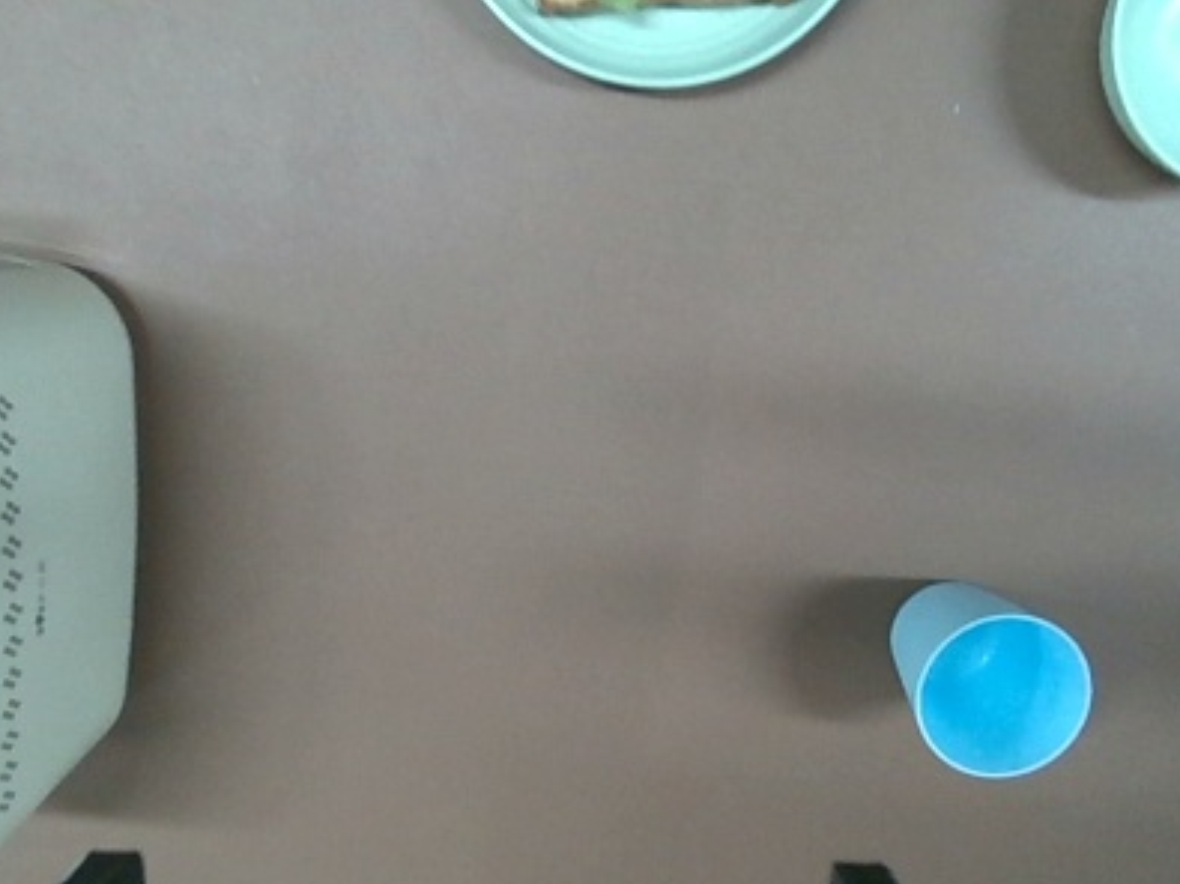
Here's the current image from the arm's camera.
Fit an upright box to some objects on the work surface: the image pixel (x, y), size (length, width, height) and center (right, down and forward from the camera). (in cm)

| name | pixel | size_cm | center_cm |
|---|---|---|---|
| blue cup | [996, 688] | [7.8, 7.6, 7.7] | [18.4, 10.4, 55.0] |

